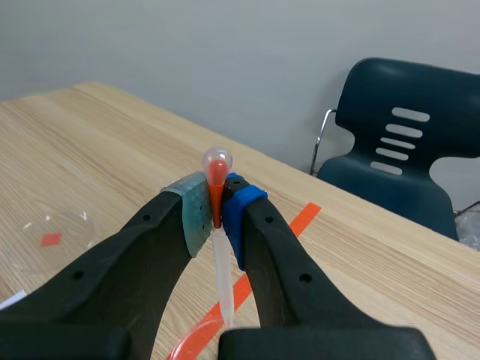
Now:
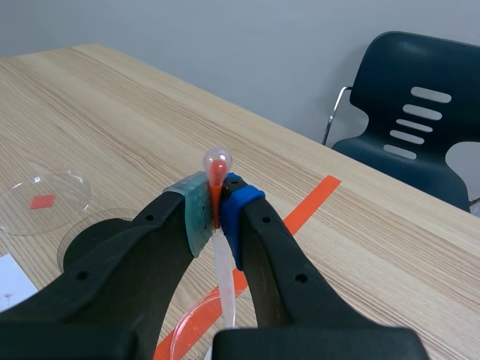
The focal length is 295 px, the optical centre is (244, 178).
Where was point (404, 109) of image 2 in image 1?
[387, 128]
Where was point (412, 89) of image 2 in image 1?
[393, 110]
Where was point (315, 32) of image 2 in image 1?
[299, 60]
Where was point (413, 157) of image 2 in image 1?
[399, 172]
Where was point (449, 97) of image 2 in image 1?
[428, 116]
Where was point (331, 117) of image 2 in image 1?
[319, 138]
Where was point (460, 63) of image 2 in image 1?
[435, 85]
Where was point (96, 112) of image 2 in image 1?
[96, 150]
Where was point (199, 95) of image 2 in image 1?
[190, 128]
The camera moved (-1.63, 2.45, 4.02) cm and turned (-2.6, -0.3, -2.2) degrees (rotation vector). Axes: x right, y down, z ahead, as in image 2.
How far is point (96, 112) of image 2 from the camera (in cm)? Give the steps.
In image 1: (96, 150)
Lens distortion: small
Without the rotation = (96, 150) rotated by (2.6, 0.3, 2.2) degrees = (99, 131)
Shift in y = 131 - 112 = 19 px
Pixels from centre = 131 - 178 = -47 px
Depth = (focal length × move down - pixels from centre × move ahead) / shift = (295 × 2.45 - (-47) × 4.02) / 19 = (722.75 - (-188.94)) / 19 = 911.69 / 19 = 48.0 cm
